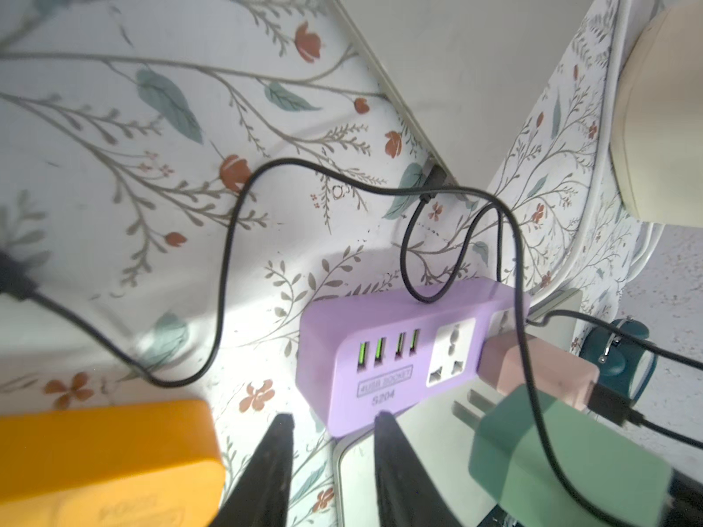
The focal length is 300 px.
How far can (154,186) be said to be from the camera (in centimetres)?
8.9

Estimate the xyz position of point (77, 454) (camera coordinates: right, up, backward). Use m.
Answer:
(-0.080, -0.052, -0.083)

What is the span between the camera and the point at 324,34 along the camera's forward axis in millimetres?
104

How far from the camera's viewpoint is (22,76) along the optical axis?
2.69 inches

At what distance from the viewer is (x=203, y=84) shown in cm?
8.9

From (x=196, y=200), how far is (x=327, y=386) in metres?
0.083

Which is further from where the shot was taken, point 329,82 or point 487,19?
point 487,19

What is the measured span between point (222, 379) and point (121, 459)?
0.037m

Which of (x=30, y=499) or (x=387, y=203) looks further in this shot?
(x=387, y=203)

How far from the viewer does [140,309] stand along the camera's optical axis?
0.312ft

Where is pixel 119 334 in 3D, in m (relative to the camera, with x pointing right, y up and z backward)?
(-0.076, -0.022, -0.094)

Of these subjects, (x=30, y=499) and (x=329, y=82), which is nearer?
(x=30, y=499)

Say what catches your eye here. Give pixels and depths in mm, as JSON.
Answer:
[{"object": "orange strip", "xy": [76, 456], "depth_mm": 82}]

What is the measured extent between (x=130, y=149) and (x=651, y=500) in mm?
207

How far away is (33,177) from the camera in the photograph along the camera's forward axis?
0.242 feet

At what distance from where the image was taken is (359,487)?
180 mm

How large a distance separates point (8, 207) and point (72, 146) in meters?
0.021

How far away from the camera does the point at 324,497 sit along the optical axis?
6.1 centimetres
